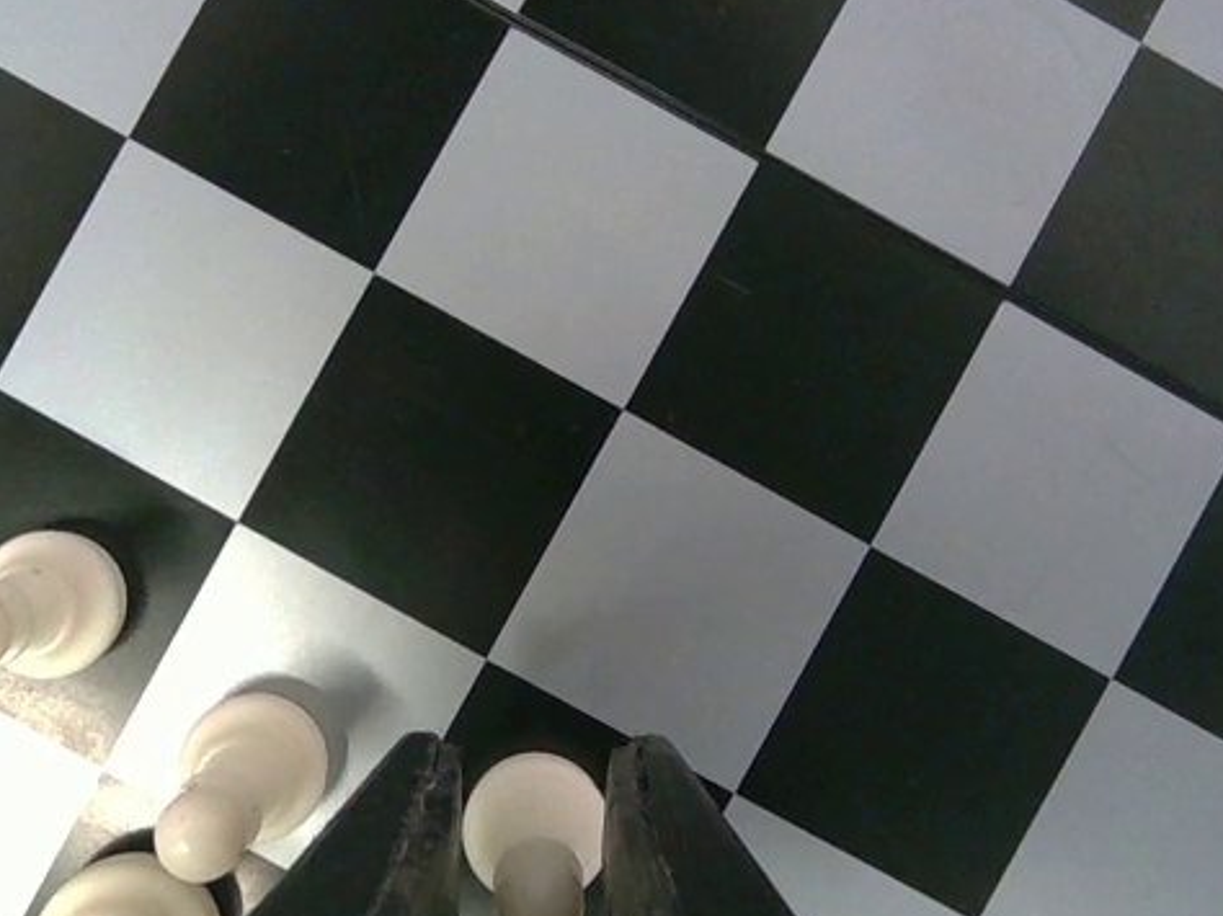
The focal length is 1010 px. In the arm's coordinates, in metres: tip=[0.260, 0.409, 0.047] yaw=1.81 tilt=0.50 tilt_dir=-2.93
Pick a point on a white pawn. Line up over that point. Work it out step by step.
White pawn: pixel (42, 612)
Where the gripper would land: (545, 734)
Gap right in the image ~ -0.050 m
Gap up in the image ~ 0.015 m
Image right, in the arm's axes = (cos(yaw), sin(yaw)) = (cos(1.81), sin(1.81)) = (-0.237, 0.972)
Image up, in the arm's axes = (-sin(yaw), cos(yaw)) = (-0.972, -0.237)
Move = gap right * image right + gap up * image up = -0.050 * (-0.237, 0.972) + 0.015 * (-0.972, -0.237) = (-0.003, -0.052) m
Target = tip + move = (0.260, 0.409) + (-0.003, -0.052) = (0.257, 0.357) m
Distance to move = sqrt((-0.003)**2 + (-0.052)**2) = 0.052 m
Already lined up (within 0.02 m)? 0.052 >= 0.02, so no
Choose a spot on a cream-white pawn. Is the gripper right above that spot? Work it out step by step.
Cream-white pawn: pixel (535, 819)
Where the gripper would land: (545, 734)
Gap right in the image ~ -0.001 m
Gap up in the image ~ -0.007 m
Image right, in the arm's axes = (cos(yaw), sin(yaw)) = (cos(1.81), sin(1.81)) = (-0.237, 0.972)
Image up, in the arm's axes = (-sin(yaw), cos(yaw)) = (-0.972, -0.237)
Move = gap right * image right + gap up * image up = -0.001 * (-0.237, 0.972) + (-0.007) * (-0.972, -0.237) = (0.007, 0.001) m
Target = tip + move = (0.260, 0.409) + (0.007, 0.001) = (0.267, 0.410) m
Distance to move = sqrt(0.007**2 + 0.001**2) = 0.007 m
Lined up (within 0.02 m)? 0.007 < 0.02, so yes
